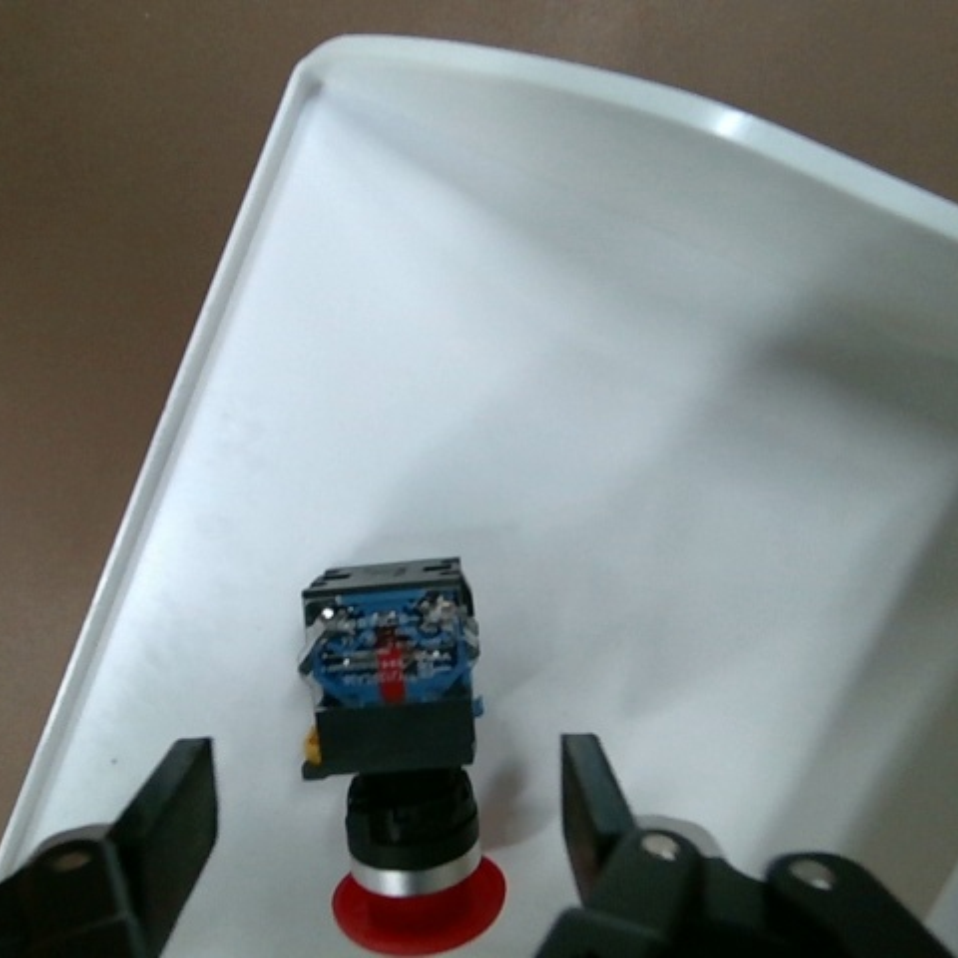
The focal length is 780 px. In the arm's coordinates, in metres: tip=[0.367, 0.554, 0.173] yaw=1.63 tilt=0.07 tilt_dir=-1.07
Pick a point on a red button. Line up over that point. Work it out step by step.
Red button: pixel (398, 781)
Spot straight below the gripper: (398, 713)
Error right in the image ≈ -0.001 m
Error up in the image ≈ -0.021 m
Image right, in the arm's axes = (cos(yaw), sin(yaw)) = (cos(1.63), sin(1.63)) = (-0.059, 0.998)
Image up, in the arm's axes = (-sin(yaw), cos(yaw)) = (-0.998, -0.059)
Move = error right × image right + error up × image up = -0.001 × (-0.059, 0.998) + (-0.021) × (-0.998, -0.059) = (0.021, 0.000) m
New position = tip + move = (0.367, 0.554) + (0.021, 0.000) = (0.388, 0.554) m
Distance to move = √(0.021² + 0.000²) = 0.021 m
Lined up before the move (within 0.02 m)? 0.021 ≥ 0.02, so no
